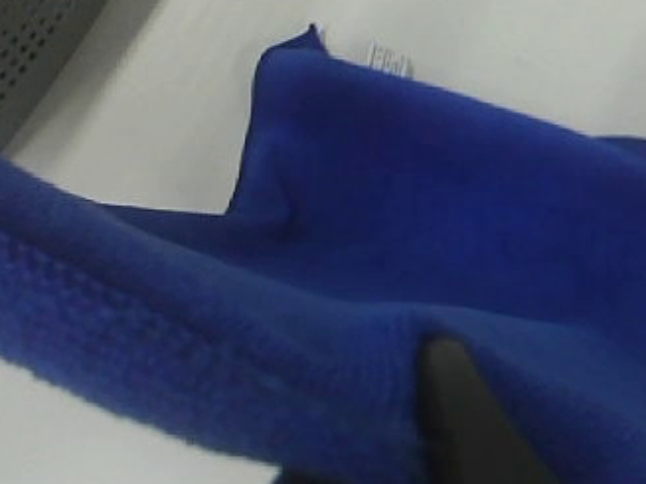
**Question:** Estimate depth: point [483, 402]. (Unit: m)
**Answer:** 0.100

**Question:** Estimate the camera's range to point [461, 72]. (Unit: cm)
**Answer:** 55.5

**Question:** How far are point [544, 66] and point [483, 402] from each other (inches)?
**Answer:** 18.7

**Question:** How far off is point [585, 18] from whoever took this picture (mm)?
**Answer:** 550

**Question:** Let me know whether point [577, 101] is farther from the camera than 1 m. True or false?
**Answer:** false

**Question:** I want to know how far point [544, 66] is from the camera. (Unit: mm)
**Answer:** 547

